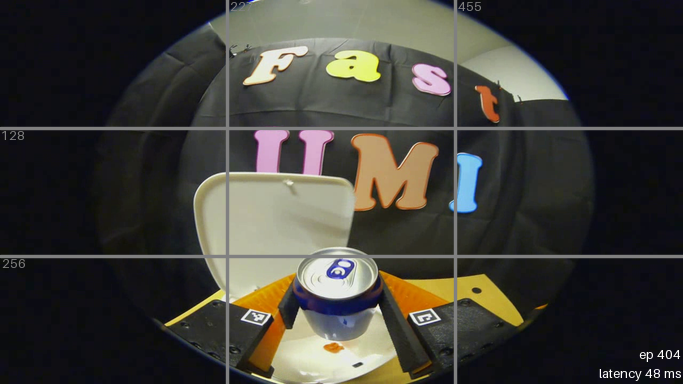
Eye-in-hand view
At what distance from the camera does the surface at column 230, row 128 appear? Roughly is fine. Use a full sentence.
The surface at column 230, row 128 appears at a camera distance of 553 mm.

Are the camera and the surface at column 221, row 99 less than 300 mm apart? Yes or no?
no

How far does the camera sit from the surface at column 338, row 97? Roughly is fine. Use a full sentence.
From where the picture was taken, the surface at column 338, row 97 is about 535 mm away.

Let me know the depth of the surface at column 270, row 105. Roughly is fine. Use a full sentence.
Seen from the camera, the surface at column 270, row 105 lies at a depth of 540 mm.

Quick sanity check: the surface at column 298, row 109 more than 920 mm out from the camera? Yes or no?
no

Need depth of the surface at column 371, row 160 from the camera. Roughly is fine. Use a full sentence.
The surface at column 371, row 160 appears at a camera distance of 567 mm.

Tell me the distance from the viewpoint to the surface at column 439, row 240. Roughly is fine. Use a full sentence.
The camera is separated from the surface at column 439, row 240 by 617 mm.

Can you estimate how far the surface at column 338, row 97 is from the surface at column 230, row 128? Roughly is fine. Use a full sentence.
distance from the surface at column 230, row 128 to the surface at column 338, row 97 is roughly 469 mm

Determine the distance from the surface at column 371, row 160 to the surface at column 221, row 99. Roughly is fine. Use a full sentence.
In the real scene, the surface at column 371, row 160 and the surface at column 221, row 99 are separated by 776 mm, point to point.

